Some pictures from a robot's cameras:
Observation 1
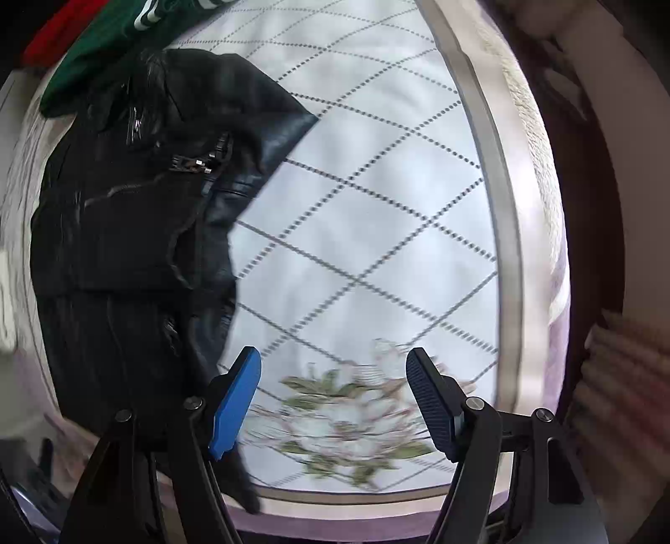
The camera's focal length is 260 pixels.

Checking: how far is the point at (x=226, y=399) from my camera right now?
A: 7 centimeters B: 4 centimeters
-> A
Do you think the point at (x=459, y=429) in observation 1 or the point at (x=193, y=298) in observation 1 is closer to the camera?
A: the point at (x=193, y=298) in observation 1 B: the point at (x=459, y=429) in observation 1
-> B
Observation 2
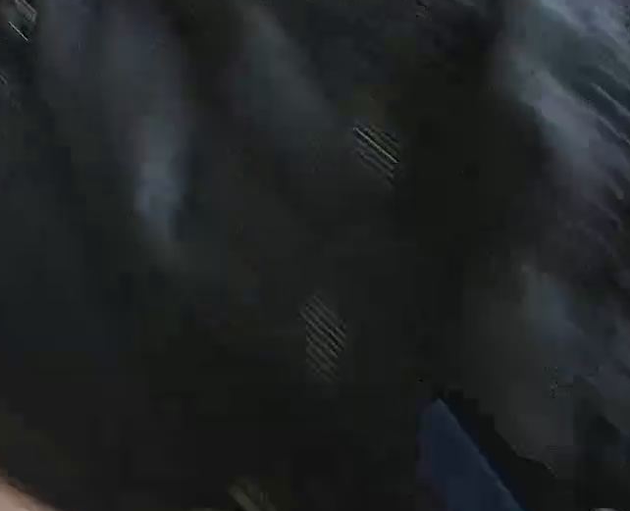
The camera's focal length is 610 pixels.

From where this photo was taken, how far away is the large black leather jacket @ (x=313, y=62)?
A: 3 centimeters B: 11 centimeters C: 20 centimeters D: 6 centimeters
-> C
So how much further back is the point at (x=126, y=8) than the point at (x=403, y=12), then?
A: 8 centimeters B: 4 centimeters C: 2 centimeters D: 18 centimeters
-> B
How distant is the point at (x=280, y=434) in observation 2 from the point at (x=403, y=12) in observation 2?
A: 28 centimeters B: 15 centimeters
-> B
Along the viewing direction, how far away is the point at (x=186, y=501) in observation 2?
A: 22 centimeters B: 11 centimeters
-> A
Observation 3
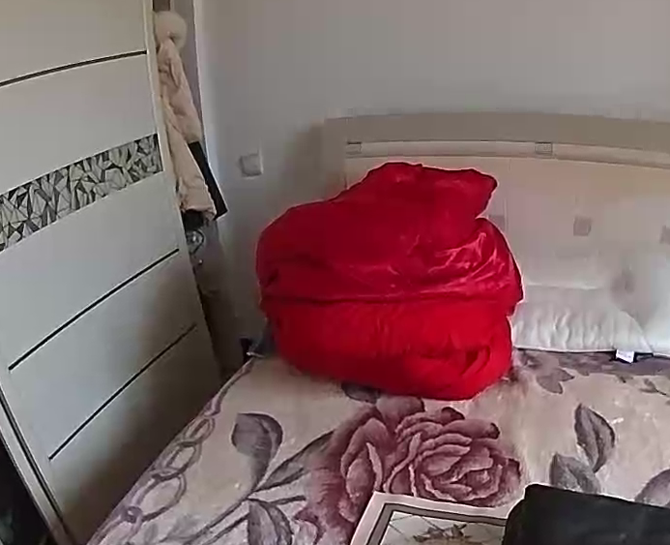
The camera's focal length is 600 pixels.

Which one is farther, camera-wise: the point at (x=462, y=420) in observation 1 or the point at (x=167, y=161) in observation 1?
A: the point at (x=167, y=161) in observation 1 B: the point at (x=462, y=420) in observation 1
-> A
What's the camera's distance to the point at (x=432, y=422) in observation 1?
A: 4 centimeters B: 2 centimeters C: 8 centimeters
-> C
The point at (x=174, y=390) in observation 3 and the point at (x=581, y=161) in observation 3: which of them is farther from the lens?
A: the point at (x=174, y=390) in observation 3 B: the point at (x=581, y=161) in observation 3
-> A
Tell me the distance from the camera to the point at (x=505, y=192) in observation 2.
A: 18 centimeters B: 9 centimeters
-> A
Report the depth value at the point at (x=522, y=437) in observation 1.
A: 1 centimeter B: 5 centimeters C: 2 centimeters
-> B
